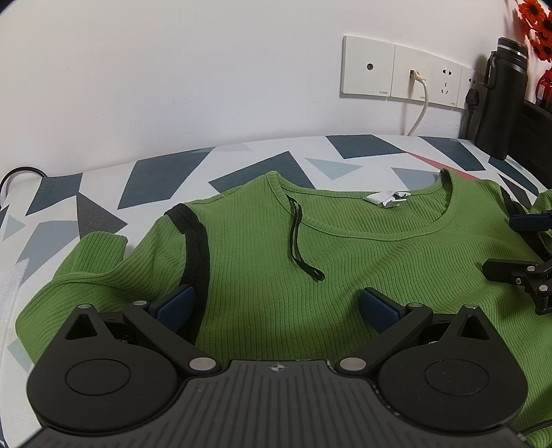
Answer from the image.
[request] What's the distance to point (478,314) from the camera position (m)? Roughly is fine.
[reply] 0.07
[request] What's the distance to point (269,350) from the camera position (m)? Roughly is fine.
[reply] 0.13
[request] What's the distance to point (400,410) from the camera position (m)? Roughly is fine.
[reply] 0.04
